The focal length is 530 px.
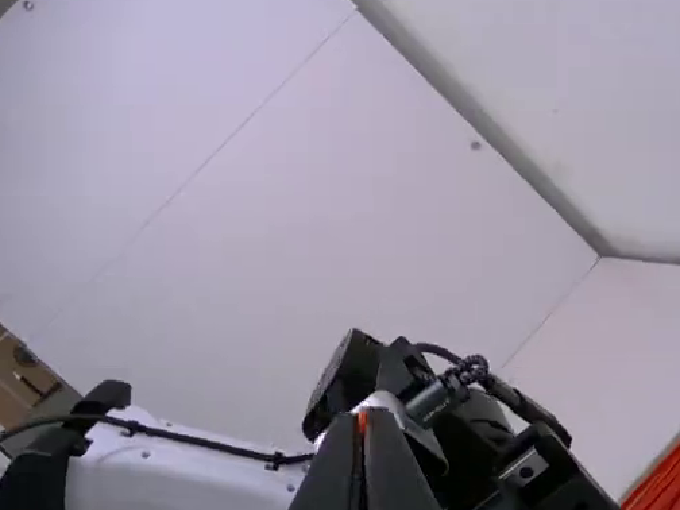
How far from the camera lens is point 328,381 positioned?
0.310 meters

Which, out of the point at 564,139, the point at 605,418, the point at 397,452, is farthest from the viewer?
the point at 564,139

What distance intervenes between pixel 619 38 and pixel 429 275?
47.5cm

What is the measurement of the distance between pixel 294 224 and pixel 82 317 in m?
0.370

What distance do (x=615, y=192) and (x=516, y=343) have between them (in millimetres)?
307

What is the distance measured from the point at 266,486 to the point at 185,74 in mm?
712

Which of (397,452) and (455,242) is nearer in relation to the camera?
(397,452)

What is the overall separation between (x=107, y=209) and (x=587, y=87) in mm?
725

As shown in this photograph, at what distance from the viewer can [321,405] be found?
0.309 meters

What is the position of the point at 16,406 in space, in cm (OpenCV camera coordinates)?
(-150.6, 70.7, 253.0)

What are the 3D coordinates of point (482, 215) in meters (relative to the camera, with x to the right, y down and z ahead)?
(0.246, -0.069, 0.903)

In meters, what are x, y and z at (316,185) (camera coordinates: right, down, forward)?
(-0.038, -0.116, 0.880)

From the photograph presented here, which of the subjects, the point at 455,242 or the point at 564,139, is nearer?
the point at 564,139

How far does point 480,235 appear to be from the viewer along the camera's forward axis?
904mm

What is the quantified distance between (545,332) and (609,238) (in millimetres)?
197

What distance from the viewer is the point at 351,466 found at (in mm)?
72

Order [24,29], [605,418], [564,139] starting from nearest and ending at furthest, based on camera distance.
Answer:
[605,418]
[564,139]
[24,29]

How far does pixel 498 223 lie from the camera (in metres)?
0.905

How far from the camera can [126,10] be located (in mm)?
849

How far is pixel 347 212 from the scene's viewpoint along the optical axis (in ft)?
2.905

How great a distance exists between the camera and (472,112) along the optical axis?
0.904 m

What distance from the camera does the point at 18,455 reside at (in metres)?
0.321
